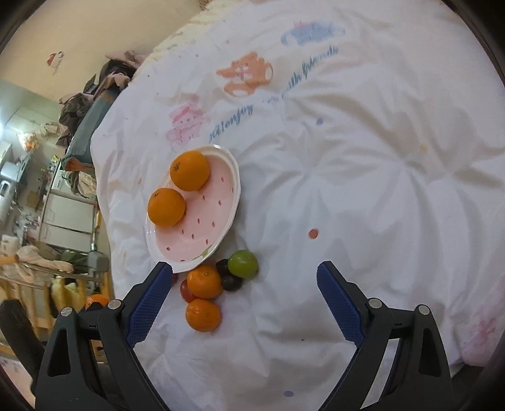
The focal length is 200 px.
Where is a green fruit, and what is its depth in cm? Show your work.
Position in the image: (242, 263)
Opposite edges: (243, 249), (243, 278)
Apparent span = 278 - 249 = 29 px
Physical span ≈ 3.1 cm
Distance from the camera = focal length * physical span / apparent span = 200 * 3.1 / 29 = 21.4 cm
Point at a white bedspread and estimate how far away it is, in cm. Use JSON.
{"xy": [363, 127], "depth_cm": 17.0}
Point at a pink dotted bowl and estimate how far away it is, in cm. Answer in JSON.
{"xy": [185, 244], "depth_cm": 28.0}
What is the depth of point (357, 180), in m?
0.167
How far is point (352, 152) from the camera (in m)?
0.176
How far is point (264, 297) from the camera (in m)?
0.186
